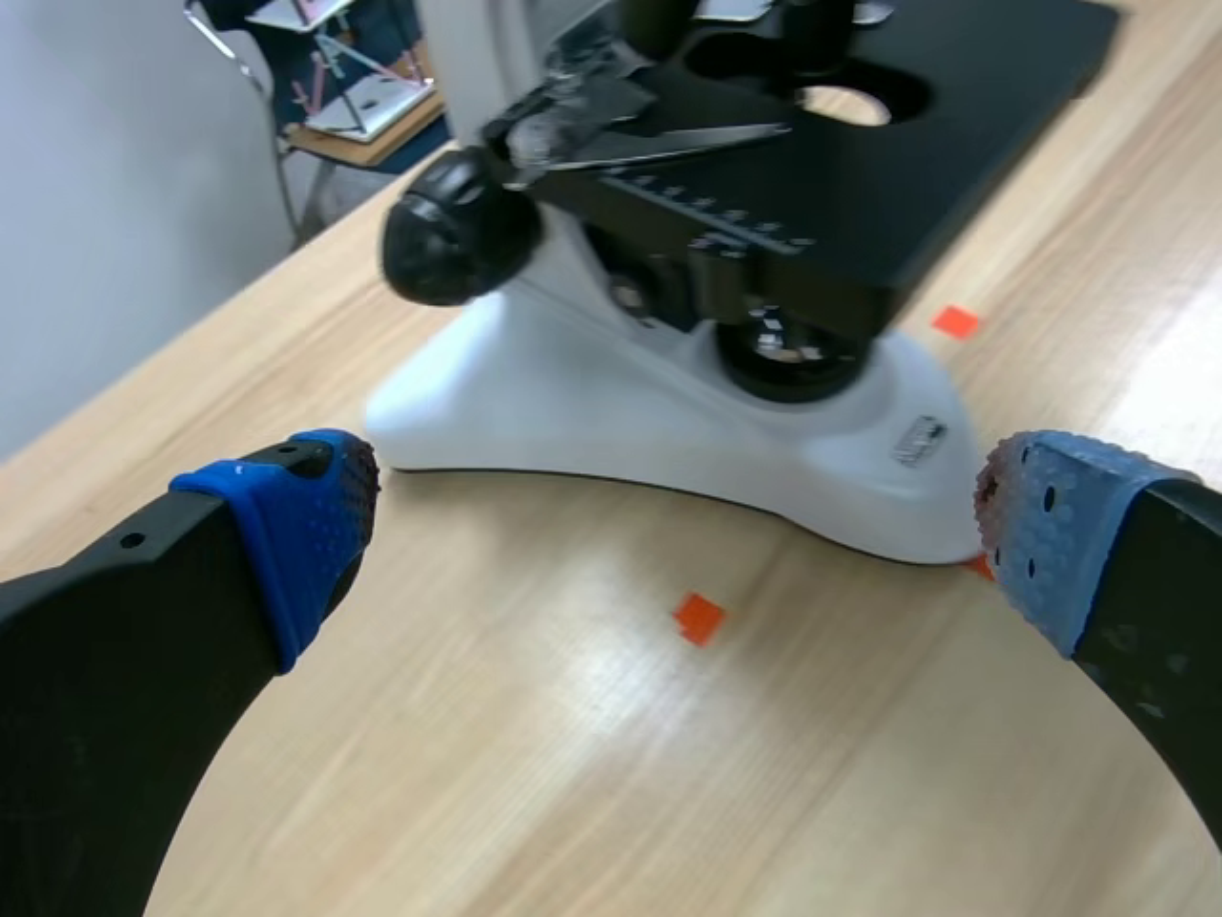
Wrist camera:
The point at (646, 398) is 6.1 cm above the tabletop.
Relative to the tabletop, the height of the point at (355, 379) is 0.0 cm.
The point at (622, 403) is 5.8 cm above the tabletop.
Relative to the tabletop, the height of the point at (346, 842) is 0.0 cm.
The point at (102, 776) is 24.2 cm above the tabletop.
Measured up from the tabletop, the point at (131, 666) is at 24.5 cm.
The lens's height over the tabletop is 30.5 cm.
